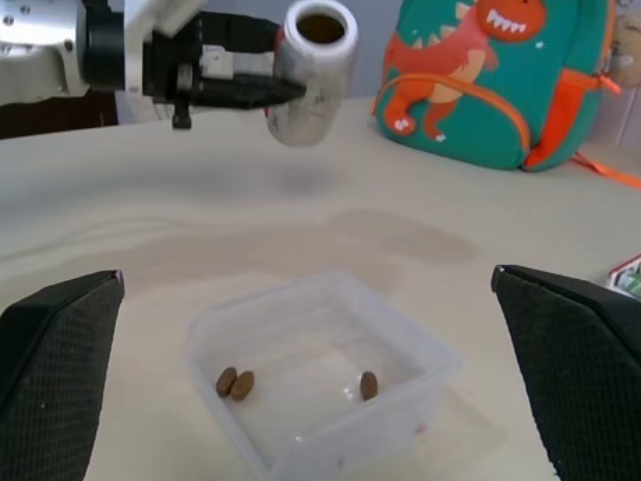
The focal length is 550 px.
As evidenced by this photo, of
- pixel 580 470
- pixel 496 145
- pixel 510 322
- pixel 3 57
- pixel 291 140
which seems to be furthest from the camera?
pixel 496 145

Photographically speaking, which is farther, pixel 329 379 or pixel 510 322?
pixel 329 379

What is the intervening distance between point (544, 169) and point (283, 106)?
0.361m

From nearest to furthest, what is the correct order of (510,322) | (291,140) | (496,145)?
1. (510,322)
2. (291,140)
3. (496,145)

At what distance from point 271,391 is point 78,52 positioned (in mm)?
220

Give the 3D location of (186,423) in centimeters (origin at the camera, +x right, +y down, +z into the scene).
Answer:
(-6.4, 8.8, 25.8)

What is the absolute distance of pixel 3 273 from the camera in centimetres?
36.2

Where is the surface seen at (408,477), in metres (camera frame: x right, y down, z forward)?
(0.039, 0.104, 0.244)

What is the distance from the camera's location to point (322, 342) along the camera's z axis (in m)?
0.323

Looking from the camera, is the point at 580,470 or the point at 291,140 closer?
the point at 580,470

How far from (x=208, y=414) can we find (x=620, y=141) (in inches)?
25.30

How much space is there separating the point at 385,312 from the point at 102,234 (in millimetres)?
230

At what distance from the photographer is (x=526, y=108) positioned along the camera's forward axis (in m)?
0.583

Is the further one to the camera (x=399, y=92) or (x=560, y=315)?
(x=399, y=92)

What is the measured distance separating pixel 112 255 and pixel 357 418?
8.89 inches

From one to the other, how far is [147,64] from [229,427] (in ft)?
0.674

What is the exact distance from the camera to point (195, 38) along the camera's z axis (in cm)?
31.3

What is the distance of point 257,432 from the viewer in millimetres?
256

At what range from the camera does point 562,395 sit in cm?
8.3

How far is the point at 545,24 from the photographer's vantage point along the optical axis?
583 mm

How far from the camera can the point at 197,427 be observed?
25.6cm

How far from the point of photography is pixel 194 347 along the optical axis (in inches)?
12.13

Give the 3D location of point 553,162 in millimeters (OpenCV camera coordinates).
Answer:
(244, -81, 602)
